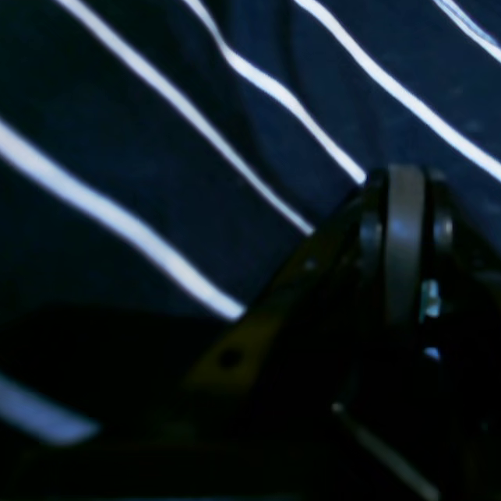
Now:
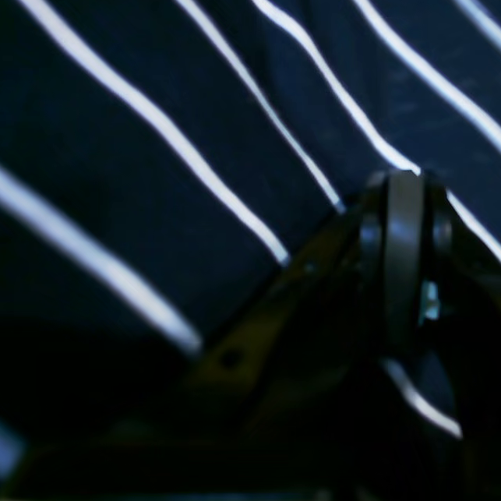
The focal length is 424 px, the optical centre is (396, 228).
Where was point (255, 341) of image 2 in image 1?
on the gripper
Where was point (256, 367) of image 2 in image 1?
on the gripper
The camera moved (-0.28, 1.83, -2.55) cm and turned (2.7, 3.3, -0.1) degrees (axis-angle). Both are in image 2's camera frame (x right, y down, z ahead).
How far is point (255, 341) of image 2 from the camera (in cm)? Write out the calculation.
Match in image 1: it moves with the camera, so can't triangulate
Depth ≈ 6.5 cm
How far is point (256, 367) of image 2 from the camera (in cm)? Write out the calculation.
Match in image 1: it moves with the camera, so can't triangulate
Depth ≈ 6.1 cm
